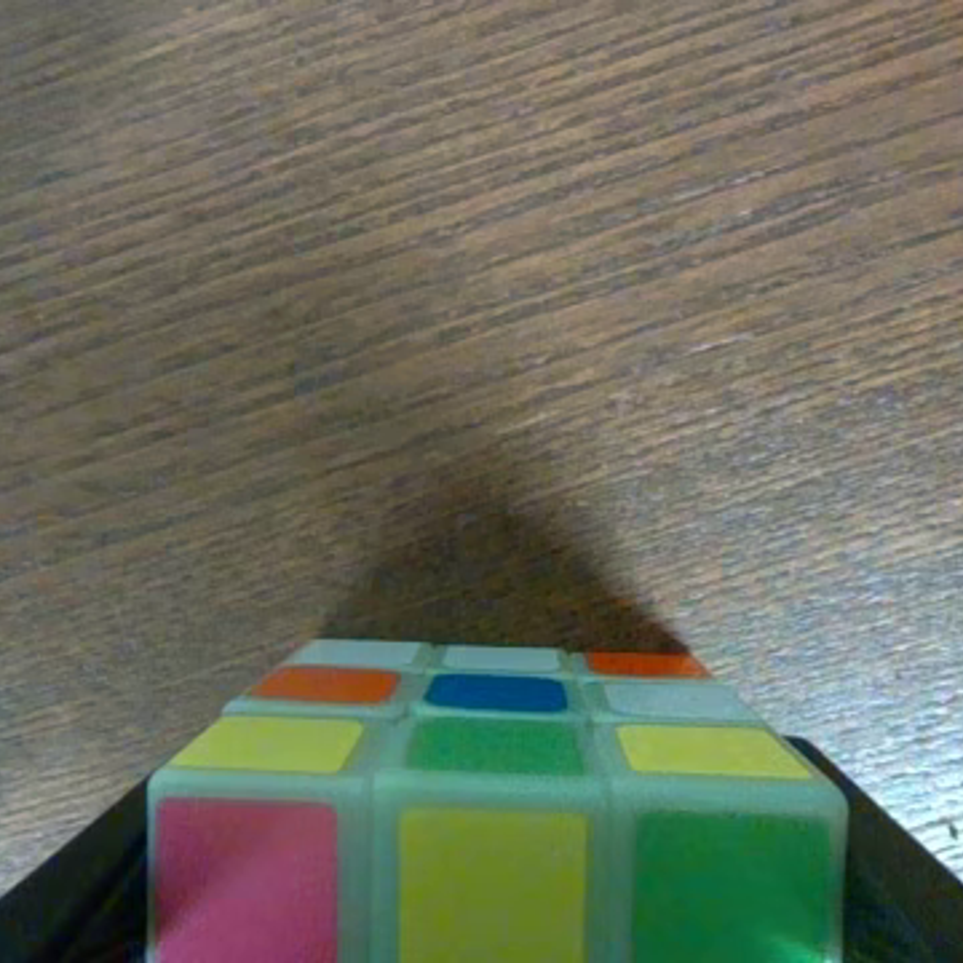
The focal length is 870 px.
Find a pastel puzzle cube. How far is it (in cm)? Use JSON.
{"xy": [445, 803], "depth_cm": 6.8}
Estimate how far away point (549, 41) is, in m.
0.124
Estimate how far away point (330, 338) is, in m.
0.126
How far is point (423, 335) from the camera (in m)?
0.125
